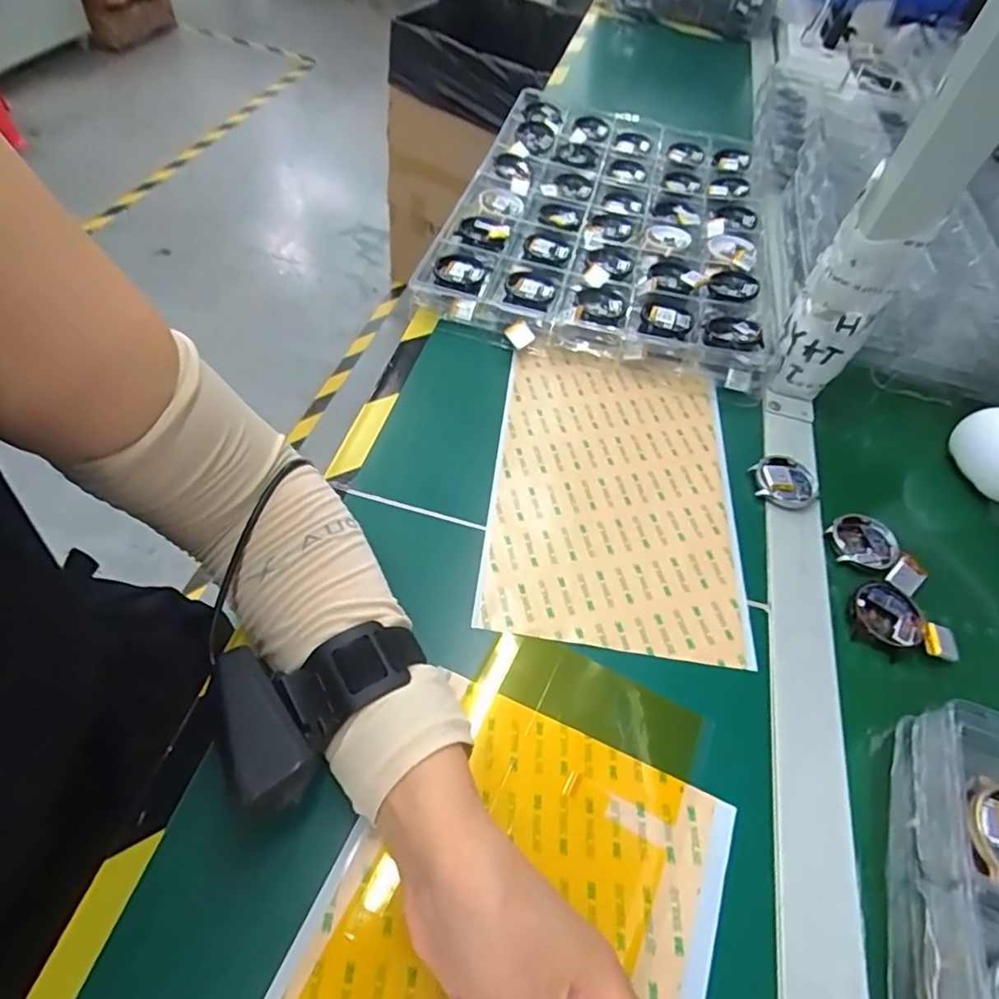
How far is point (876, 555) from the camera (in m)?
0.410
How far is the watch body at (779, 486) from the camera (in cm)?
43.8
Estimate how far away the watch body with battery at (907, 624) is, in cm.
38.3
